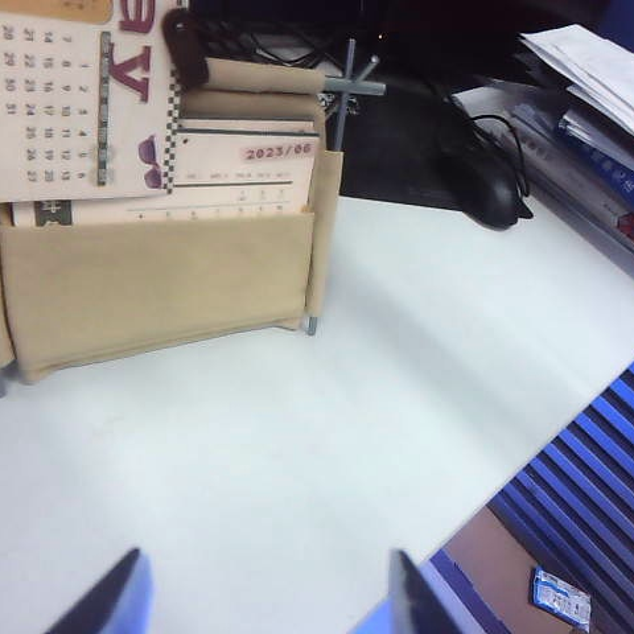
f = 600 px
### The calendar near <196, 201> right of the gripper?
no

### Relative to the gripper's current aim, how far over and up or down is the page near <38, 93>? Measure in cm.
The move is 10.9 cm left and 4.1 cm up.

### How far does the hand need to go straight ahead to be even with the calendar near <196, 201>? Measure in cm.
Roughly 24.9 cm.

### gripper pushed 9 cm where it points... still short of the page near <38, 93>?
yes

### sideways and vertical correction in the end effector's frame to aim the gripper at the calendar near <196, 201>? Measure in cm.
The sideways and vertical offset from the gripper's axis to the calendar near <196, 201> is 6.3 cm left and 2.2 cm down.

